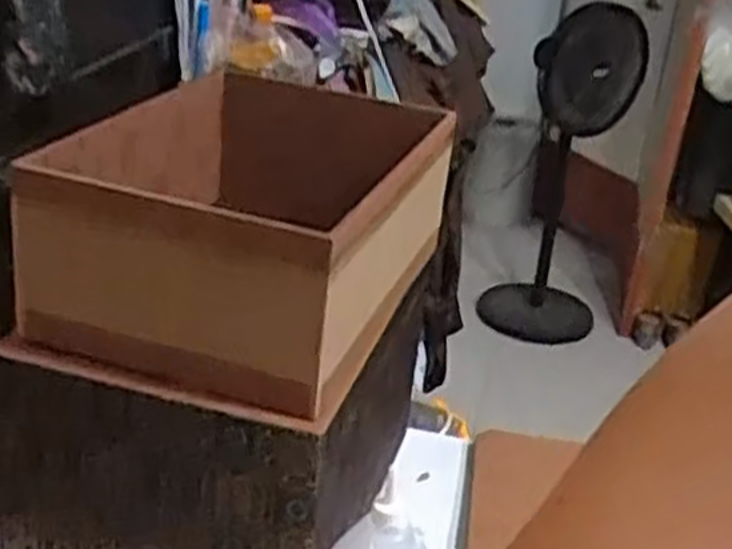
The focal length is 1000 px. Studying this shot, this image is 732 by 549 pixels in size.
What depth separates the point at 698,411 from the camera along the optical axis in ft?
0.77

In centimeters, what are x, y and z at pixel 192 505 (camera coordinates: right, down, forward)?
(-12.9, 17.2, 73.8)

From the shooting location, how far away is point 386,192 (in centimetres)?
75.0

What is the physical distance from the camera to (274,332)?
75.9cm

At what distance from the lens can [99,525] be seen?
77.5 cm

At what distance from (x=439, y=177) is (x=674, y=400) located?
69.9cm

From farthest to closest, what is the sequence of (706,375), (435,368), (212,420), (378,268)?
(435,368) → (378,268) → (212,420) → (706,375)

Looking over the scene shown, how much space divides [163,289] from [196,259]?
43 mm

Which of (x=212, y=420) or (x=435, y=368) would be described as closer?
(x=212, y=420)

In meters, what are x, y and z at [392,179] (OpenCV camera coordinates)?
(0.020, -0.073, 0.764)

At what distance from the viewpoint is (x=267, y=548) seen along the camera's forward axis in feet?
2.39

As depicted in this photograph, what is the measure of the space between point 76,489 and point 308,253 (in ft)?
0.88

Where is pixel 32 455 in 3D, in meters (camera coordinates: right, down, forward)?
(-0.257, 0.139, 0.765)

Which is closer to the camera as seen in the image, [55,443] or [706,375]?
[706,375]

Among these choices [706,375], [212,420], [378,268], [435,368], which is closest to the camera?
[706,375]

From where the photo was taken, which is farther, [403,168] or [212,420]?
[403,168]

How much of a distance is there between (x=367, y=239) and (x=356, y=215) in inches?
1.52

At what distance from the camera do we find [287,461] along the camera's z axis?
0.69m

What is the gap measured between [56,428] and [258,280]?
0.633ft

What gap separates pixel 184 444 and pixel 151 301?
104 mm

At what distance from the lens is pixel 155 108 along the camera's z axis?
0.90 metres

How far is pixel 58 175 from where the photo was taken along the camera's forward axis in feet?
2.20

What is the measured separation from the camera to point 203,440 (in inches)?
27.50
